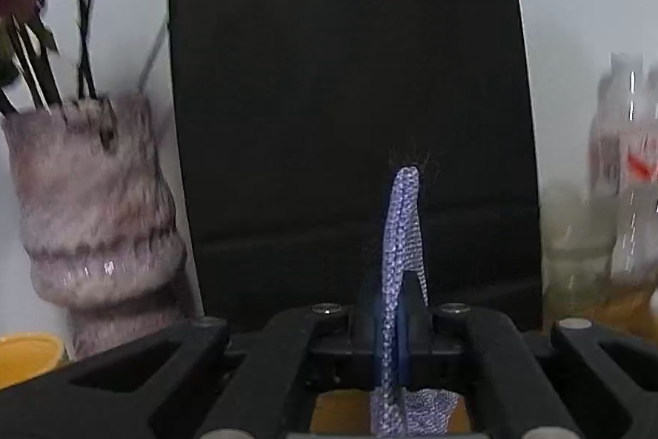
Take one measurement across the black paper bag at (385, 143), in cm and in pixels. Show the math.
True size ≈ 25.0 cm
Edge pixels: (181, 163), (532, 129)
Apparent size = √((532 - 181)² + (163 - 129)²) = 353 px
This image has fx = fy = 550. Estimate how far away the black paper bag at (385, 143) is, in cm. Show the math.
Depth = focal length · true size / apparent size = 550 · 25.0 / 353 = 39.0 cm
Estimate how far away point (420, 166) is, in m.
0.390
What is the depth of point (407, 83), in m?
0.386
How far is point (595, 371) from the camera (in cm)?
7.4
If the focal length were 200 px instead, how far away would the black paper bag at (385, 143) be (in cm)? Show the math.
Depth = focal length · true size / apparent size = 200 · 25.0 / 353 = 14.2 cm
